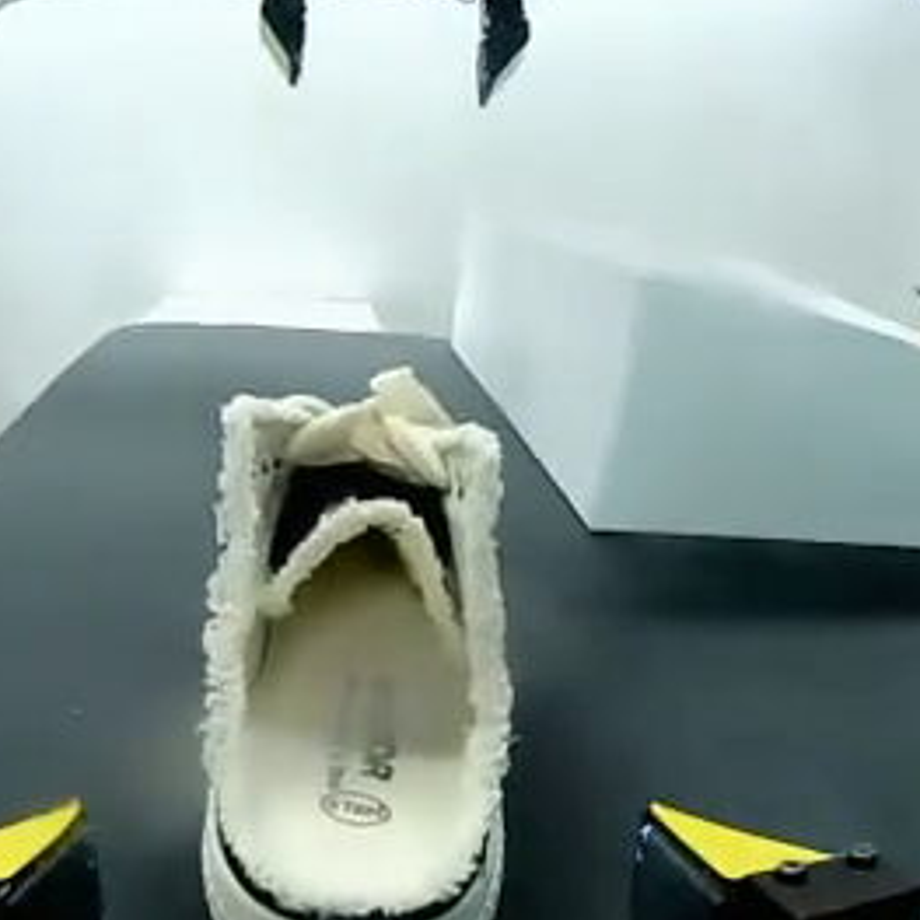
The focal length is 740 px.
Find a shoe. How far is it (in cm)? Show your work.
Location: (351, 687)
Endpoints: (204, 689), (512, 689)
Size in the image = 512 − 204 = 308 px
Real size ≈ 7.8 cm
Depth = focal length × real size ÷ size in the image = 740 × 7.8 ÷ 308 = 18.7 cm
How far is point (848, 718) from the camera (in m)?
0.261
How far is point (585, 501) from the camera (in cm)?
38.9
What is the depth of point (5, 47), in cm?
113.7
